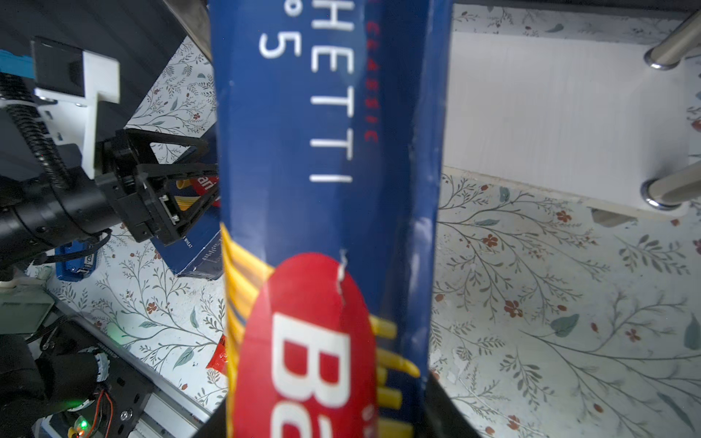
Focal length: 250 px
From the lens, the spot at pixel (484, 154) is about 276 mm away.
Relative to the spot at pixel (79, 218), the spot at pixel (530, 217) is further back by 100 mm.
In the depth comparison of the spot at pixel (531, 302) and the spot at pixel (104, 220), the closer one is the spot at pixel (104, 220).
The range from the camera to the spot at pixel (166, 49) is 589 mm.
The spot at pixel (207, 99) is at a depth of 488 mm.
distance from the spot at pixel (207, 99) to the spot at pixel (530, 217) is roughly 574 mm
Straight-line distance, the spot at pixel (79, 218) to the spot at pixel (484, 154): 395 mm.
